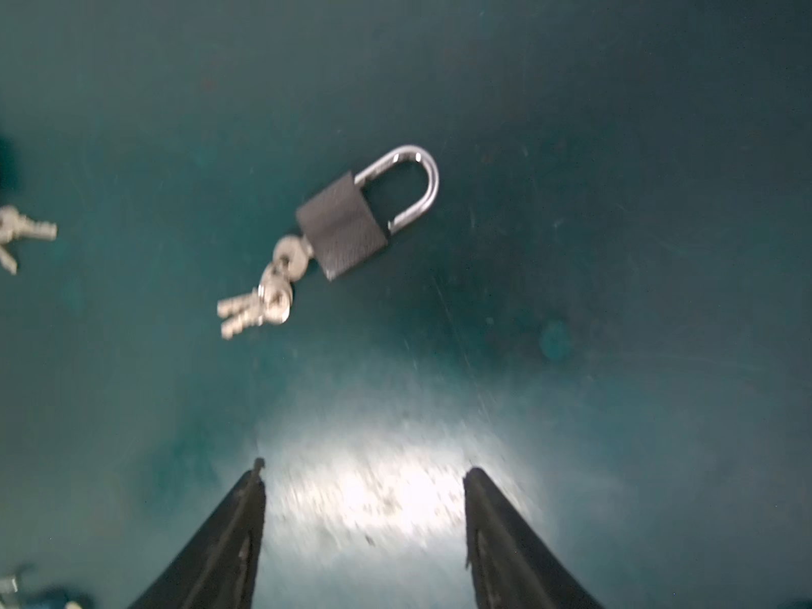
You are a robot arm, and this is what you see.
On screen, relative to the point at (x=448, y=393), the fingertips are lower.
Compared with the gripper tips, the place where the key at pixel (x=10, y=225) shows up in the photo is higher.
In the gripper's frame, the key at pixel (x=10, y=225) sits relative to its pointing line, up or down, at 0.035 m up.
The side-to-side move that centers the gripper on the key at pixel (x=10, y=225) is 0.190 m to the left.
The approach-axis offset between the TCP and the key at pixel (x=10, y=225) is 0.122 m.
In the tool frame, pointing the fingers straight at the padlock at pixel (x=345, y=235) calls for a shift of 0.006 m to the left and 0.044 m up.
